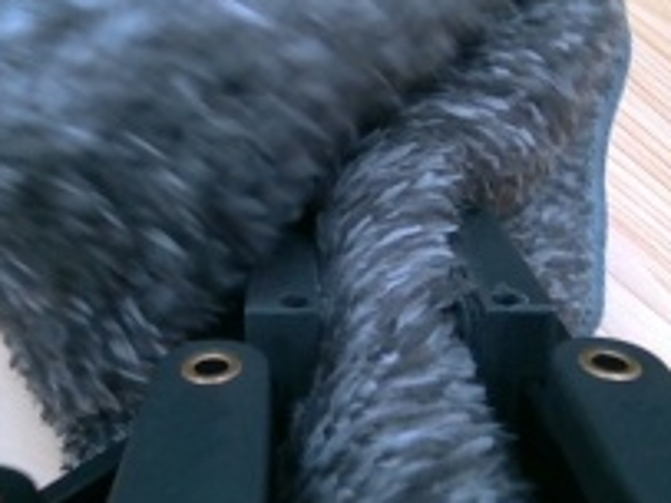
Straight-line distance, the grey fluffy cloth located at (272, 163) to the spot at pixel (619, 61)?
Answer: ~7.5 centimeters
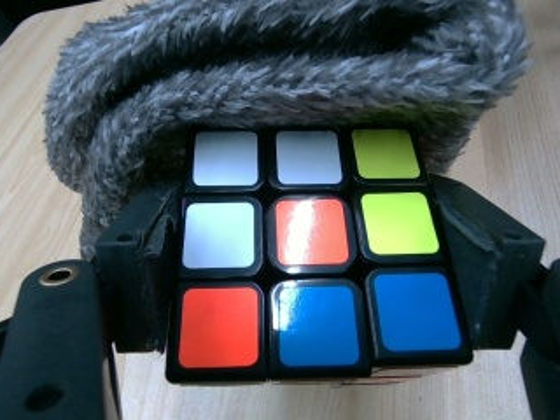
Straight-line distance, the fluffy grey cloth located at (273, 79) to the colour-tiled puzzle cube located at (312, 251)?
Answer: ~4.5 centimeters
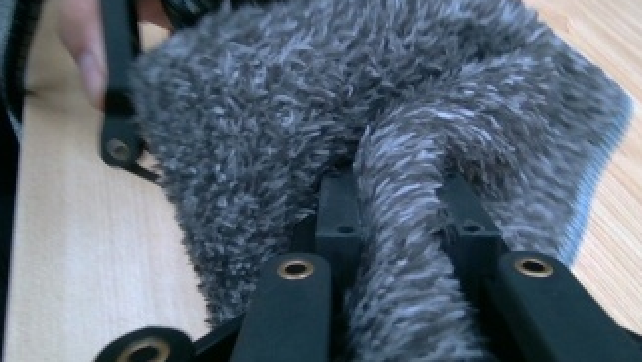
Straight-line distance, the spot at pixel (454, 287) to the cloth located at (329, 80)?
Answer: ~4.9 centimeters
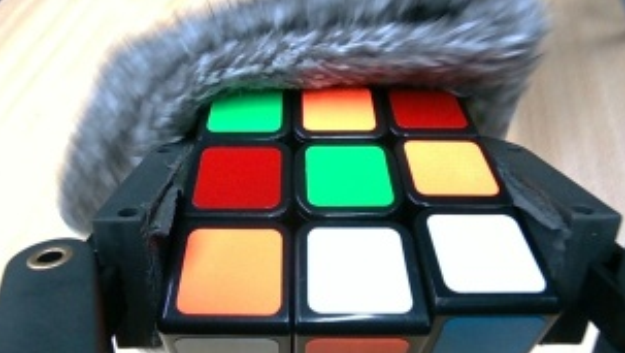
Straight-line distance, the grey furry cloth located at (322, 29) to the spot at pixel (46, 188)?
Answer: ~26.4 centimeters
